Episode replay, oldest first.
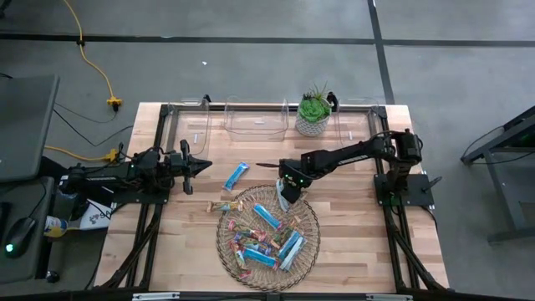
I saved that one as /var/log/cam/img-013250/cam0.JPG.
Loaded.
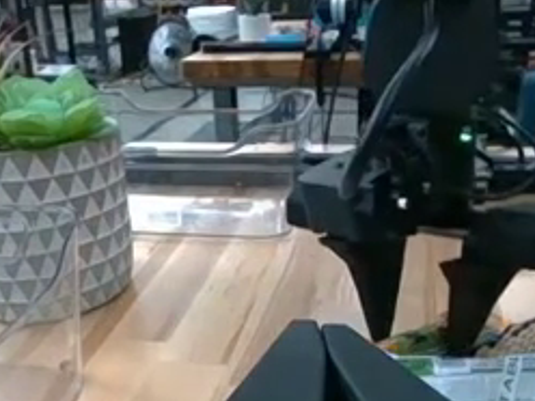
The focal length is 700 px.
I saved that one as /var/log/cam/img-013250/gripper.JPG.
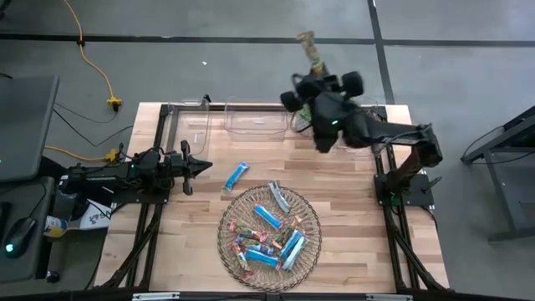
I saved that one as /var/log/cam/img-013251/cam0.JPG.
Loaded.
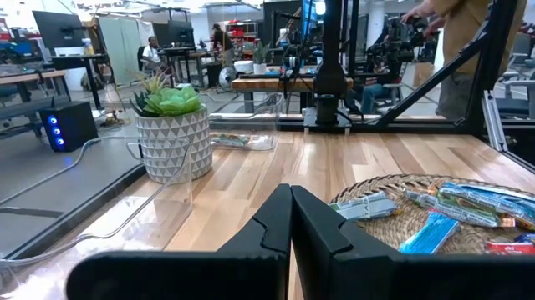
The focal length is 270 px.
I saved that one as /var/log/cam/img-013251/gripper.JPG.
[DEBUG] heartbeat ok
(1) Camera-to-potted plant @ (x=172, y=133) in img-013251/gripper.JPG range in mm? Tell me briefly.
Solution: About 466 mm from the camera.
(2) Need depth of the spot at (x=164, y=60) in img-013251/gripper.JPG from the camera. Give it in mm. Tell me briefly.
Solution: Close to 5000 mm.
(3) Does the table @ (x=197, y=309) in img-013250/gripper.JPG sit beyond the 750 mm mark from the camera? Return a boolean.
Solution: False
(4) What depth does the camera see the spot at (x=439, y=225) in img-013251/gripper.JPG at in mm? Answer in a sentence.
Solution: It's 325 mm away.
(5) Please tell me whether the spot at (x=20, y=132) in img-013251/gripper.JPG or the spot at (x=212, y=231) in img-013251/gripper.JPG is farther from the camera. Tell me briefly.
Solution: The spot at (x=20, y=132) in img-013251/gripper.JPG, I'd say.
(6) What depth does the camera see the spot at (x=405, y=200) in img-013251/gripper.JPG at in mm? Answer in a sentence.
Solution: I'd estimate 413 mm.
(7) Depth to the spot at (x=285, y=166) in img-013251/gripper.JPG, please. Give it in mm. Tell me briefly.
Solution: About 553 mm from the camera.
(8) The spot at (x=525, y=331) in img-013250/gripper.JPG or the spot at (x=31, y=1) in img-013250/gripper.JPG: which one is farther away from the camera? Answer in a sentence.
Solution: That would be the spot at (x=31, y=1) in img-013250/gripper.JPG.
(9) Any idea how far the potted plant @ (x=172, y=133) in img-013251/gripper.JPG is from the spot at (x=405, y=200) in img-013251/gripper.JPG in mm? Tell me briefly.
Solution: Estimated: 396 mm.
